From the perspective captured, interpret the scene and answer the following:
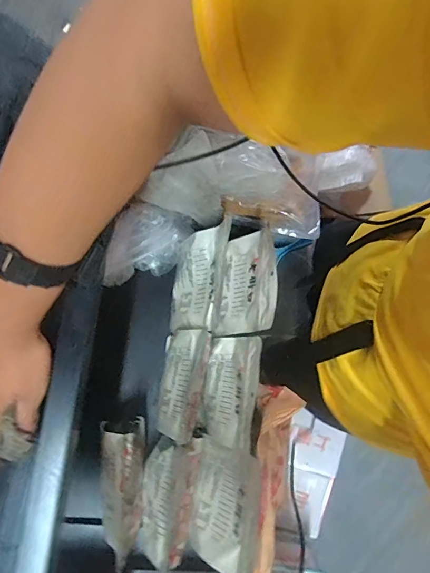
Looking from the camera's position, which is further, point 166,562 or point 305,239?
point 305,239

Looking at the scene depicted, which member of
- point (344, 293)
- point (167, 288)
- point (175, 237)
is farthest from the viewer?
point (167, 288)

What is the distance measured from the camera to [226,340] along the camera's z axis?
66.2 cm

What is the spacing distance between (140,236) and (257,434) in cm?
36.2

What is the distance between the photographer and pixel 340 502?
1.209m

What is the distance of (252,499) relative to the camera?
0.563 m

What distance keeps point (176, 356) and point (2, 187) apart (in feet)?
1.493

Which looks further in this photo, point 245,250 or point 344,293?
point 245,250

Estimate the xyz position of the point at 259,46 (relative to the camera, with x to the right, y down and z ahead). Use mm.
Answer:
(19, -102, 167)

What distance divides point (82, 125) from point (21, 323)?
0.160 metres

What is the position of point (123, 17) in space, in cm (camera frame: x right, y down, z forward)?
(-4.8, -14.2, 20.8)

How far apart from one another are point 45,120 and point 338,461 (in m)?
1.033

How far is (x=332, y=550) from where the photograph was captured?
120.8 centimetres

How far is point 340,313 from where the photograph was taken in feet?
1.651

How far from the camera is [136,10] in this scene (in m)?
0.206

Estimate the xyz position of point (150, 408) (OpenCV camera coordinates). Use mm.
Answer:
(-123, 236, 758)

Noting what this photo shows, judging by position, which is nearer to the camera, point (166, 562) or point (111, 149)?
point (111, 149)

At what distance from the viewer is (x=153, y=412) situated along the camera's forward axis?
29.79 inches

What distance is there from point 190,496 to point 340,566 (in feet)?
2.887

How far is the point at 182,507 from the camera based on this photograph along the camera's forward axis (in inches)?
23.88

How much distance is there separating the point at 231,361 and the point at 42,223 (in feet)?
1.441

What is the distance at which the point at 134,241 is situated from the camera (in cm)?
65.5

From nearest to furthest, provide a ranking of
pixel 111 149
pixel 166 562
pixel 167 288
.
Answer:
pixel 111 149, pixel 166 562, pixel 167 288
